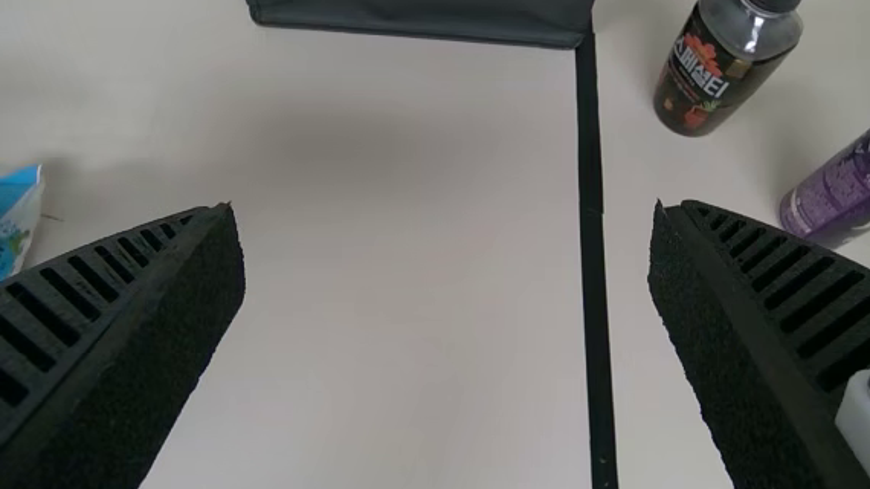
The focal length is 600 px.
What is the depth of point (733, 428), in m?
0.078
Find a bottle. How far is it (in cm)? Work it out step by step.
Position in the image: (741, 29)
Endpoints: (695, 6), (770, 74)
Size in pixels = √((770 − 695)² + (74 − 6)²) = 101 px
Real size ≈ 7.2 cm
Depth = focal length × real size ÷ size in pixels = 600 × 7.2 ÷ 101 = 42.8 cm
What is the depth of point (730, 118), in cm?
52.5
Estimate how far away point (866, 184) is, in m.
0.389
